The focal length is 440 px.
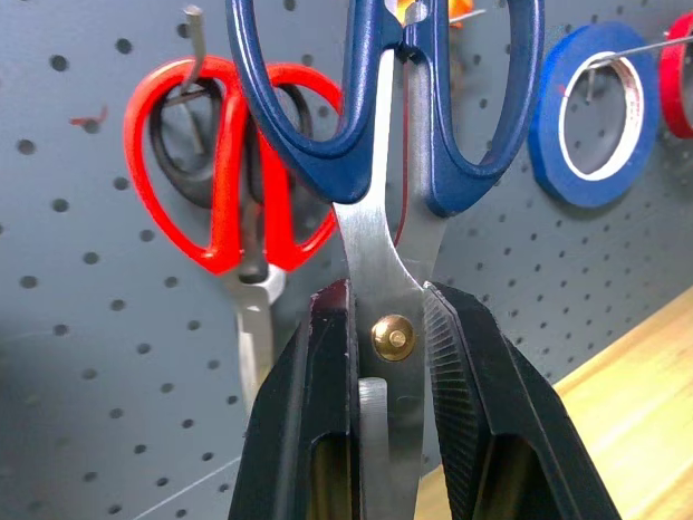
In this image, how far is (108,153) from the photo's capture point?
0.19 meters

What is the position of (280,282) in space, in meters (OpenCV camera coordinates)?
(-0.029, 0.010, 0.191)

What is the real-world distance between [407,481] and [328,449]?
0.05 meters

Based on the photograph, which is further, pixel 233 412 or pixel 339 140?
pixel 233 412

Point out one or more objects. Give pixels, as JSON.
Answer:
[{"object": "hook", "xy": [194, 40]}]

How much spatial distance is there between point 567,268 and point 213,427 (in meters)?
0.27

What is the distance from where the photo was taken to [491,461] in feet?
0.21

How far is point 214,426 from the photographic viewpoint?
24.3 cm

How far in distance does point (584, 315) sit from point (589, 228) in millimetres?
77

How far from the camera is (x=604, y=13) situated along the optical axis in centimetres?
27.9

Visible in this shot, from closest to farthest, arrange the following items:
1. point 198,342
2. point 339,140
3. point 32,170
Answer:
point 339,140 → point 32,170 → point 198,342

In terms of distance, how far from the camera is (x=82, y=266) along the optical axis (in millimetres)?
196

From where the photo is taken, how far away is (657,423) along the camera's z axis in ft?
0.98

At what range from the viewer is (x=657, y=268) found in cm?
38.5

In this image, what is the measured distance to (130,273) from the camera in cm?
20.4

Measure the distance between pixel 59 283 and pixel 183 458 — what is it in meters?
0.12

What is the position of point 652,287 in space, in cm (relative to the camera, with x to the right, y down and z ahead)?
(27.4, 2.5, 38.7)
